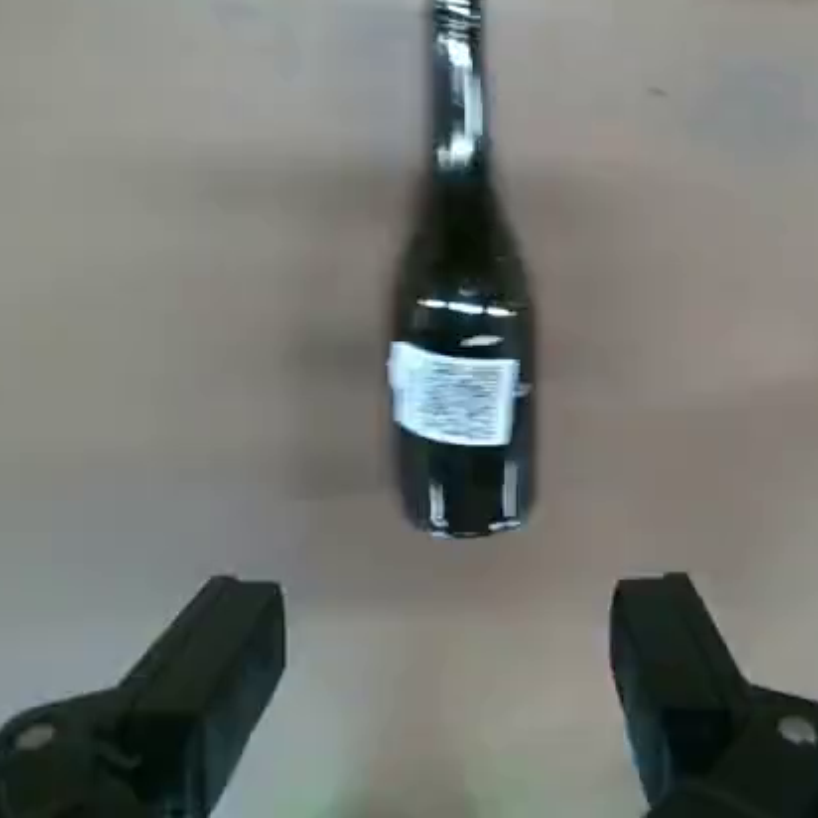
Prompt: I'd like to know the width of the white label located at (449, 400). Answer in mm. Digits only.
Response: 48

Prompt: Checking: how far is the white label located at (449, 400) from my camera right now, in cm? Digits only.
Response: 41.2

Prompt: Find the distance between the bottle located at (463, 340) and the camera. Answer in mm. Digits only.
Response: 407

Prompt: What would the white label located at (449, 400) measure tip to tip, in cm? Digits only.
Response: 6.8

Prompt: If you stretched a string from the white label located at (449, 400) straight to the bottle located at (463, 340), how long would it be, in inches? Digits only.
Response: 1.3

